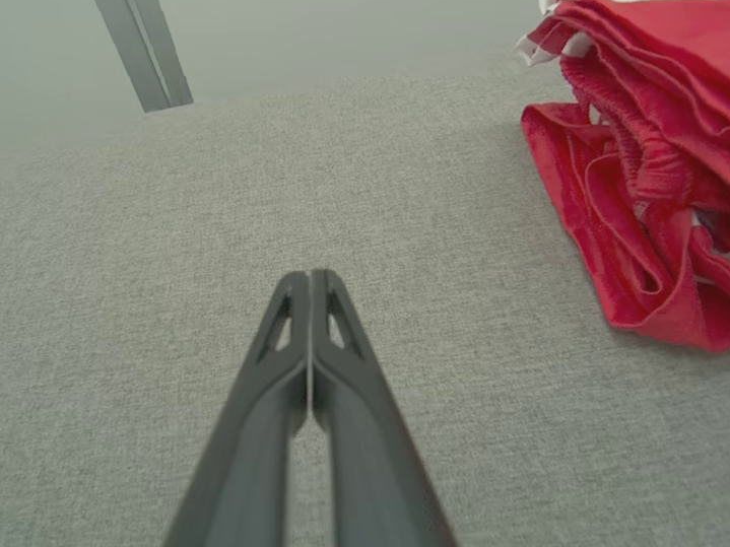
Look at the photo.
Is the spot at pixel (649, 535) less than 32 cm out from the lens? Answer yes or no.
Yes.
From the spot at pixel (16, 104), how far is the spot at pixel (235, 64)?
33.0 cm.
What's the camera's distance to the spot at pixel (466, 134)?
30.6 cm.
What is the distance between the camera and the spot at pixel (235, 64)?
67.1 cm.
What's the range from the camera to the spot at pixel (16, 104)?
65.0 cm.
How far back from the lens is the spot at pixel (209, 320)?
21.8 cm.
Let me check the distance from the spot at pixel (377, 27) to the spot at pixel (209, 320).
57.9 cm.
